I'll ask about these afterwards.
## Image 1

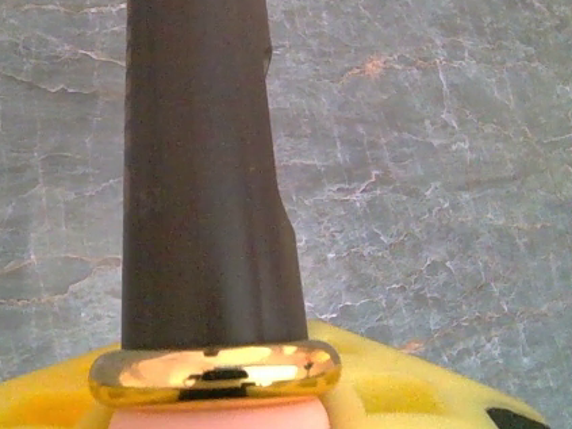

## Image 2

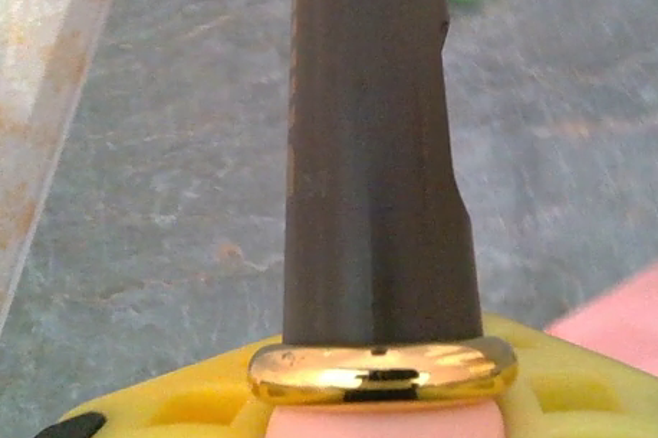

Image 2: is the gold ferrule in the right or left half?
right

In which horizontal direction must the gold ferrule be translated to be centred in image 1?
right

